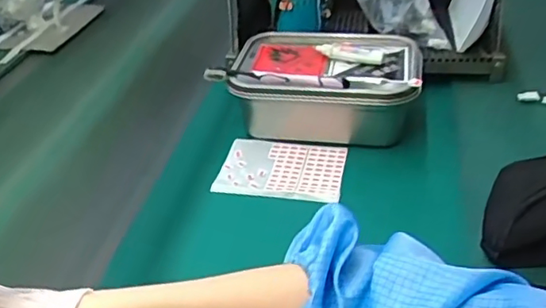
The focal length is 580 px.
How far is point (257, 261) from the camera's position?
86.7 cm

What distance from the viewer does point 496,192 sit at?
2.027 feet

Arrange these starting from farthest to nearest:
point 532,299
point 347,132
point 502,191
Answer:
point 347,132 → point 502,191 → point 532,299

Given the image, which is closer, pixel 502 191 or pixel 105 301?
pixel 105 301

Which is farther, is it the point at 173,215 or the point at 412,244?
the point at 173,215

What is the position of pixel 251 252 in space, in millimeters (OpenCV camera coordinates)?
(-31, 145, 861)

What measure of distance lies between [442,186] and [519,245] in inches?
10.10

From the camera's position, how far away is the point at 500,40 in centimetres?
87.1

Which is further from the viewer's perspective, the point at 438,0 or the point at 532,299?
the point at 438,0

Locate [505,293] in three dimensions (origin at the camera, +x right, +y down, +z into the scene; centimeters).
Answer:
(14.2, 8.5, 35.6)

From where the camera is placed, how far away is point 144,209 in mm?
817

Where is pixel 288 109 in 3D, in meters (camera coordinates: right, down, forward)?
(0.020, -0.058, 0.747)

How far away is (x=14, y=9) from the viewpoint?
1116 mm

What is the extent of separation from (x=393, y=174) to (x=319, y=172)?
12.6cm

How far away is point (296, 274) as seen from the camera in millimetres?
412

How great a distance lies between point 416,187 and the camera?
812mm

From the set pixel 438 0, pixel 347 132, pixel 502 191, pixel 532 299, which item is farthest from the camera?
pixel 438 0

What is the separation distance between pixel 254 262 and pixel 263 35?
34.0 cm

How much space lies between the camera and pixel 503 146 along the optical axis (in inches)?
31.97

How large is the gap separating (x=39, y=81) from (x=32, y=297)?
28.63 inches

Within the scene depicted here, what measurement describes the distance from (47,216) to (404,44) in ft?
1.877

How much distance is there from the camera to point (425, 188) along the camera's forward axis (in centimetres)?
81.4

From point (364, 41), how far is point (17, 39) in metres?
0.728
